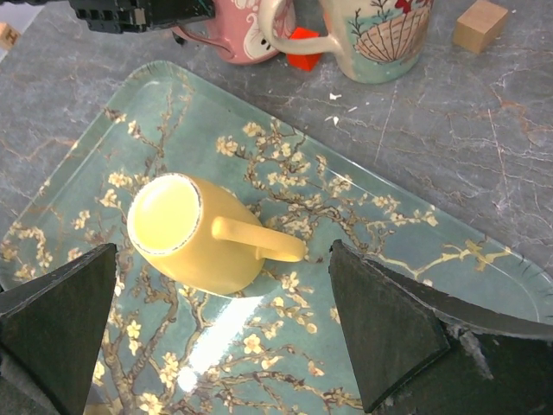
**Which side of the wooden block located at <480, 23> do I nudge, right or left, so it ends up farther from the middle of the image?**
left

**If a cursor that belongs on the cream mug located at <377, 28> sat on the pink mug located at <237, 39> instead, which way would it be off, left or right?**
left

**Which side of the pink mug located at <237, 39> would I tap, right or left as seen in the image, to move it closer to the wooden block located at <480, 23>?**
left

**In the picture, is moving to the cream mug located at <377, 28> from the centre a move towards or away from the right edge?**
towards

